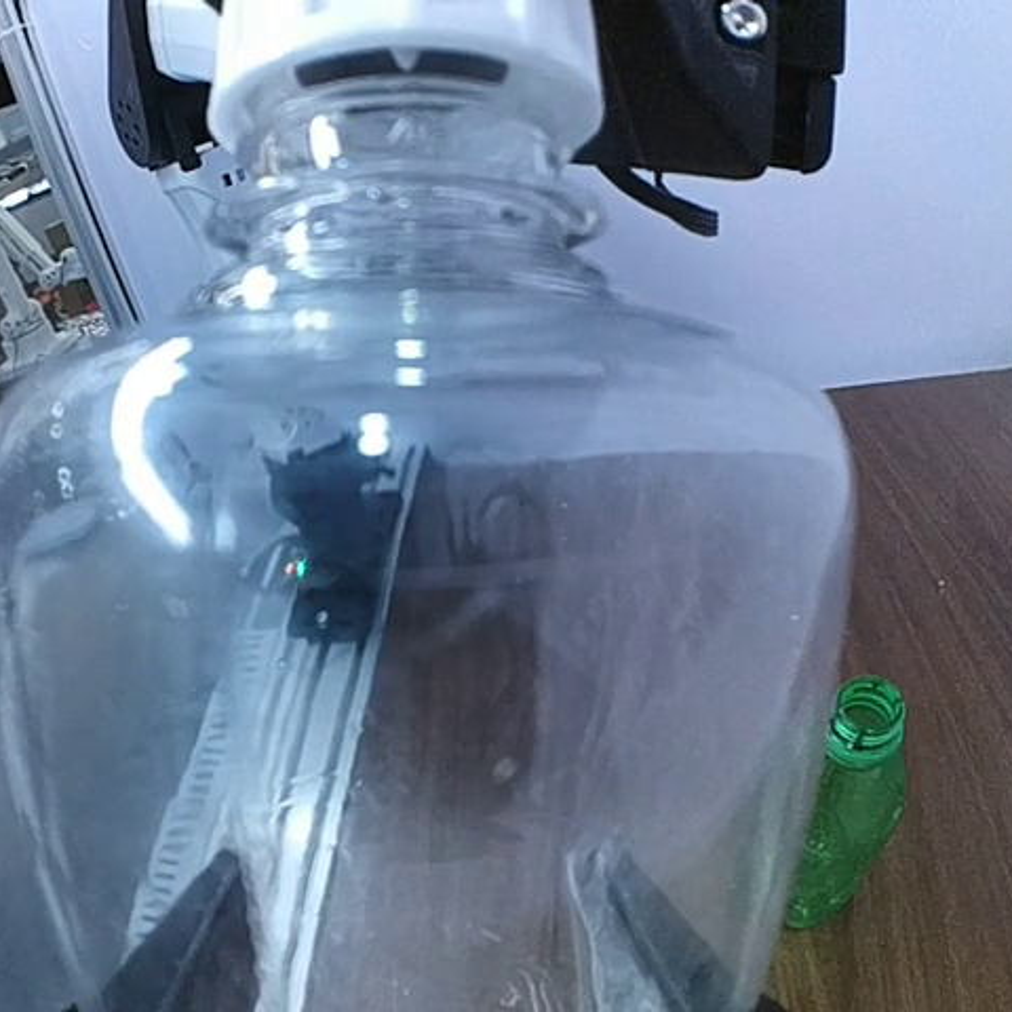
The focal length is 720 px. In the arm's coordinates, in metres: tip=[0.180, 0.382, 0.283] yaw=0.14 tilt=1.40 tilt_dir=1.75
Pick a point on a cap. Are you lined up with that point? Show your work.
Cap: pixel (399, 51)
Where the gripper would land if lowered straight down: below the image
Gap right in the image ≈ 0.020 m
Gap up in the image ≈ 0.007 m
Image right, in the arm's axes = (cos(yaw), sin(yaw)) = (cos(0.14), sin(0.14)) = (0.990, 0.140)
Image up, in the arm's axes = (-sin(yaw), cos(yaw)) = (-0.140, 0.990)
Move = gap right × image right + gap up × image up = 0.020 × (0.990, 0.140) + 0.007 × (-0.140, 0.990) = (0.019, 0.010) m
New position = tip + move = (0.180, 0.382) + (0.019, 0.010) = (0.199, 0.392) m
Distance to move = √(0.019² + 0.010²) = 0.021 m
Lined up (within 0.02 m)? 0.021 ≥ 0.02, so no
